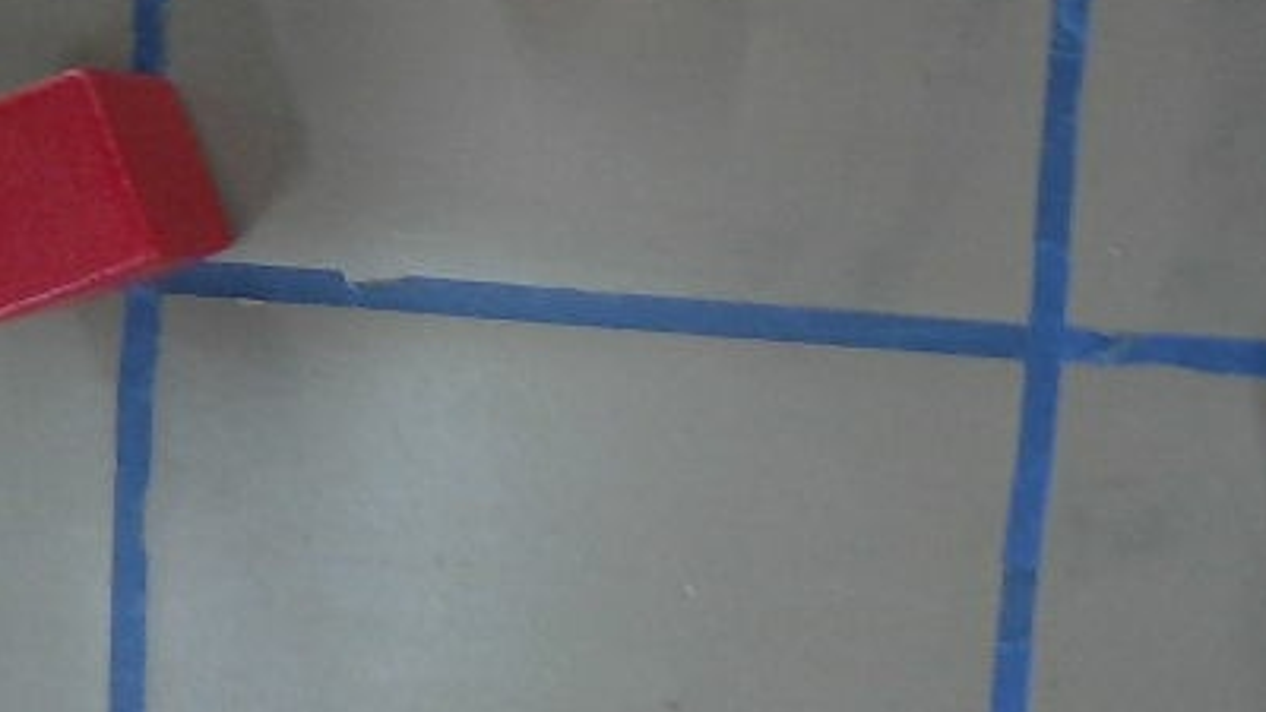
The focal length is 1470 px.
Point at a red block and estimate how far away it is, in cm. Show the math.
Location: (68, 188)
Edge pixels: (30, 85), (107, 290)
Apparent size = sqrt((107 - 30)**2 + (290 - 85)**2) = 219 px
True size ~ 5.1 cm
Depth = focal length * true size / apparent size = 1470 * 5.1 / 219 = 34.2 cm
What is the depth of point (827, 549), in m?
0.41
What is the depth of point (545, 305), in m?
0.40
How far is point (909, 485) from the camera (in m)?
0.40
